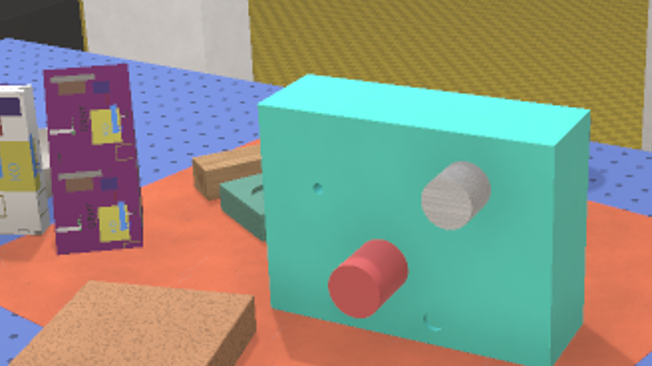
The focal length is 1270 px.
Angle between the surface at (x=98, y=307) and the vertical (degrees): 90
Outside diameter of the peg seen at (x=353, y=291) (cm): 3.5
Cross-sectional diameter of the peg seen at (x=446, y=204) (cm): 3.1
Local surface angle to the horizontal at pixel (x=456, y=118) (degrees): 0
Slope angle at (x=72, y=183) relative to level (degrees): 63
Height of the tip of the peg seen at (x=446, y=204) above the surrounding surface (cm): 2.8
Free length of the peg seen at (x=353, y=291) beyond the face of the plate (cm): 3.9
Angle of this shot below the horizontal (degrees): 23
